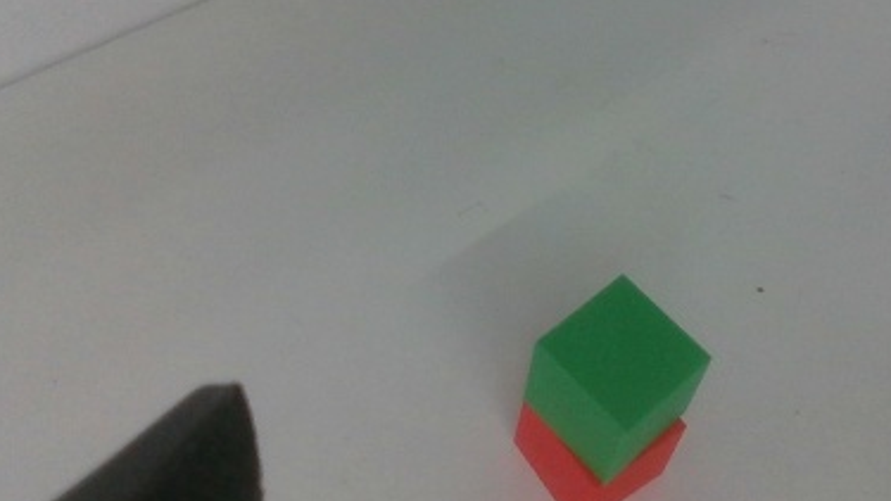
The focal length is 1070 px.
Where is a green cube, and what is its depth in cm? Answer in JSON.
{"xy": [616, 366], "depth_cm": 40.2}
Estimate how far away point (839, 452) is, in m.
0.507
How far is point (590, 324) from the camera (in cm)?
41.2
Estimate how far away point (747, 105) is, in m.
0.644
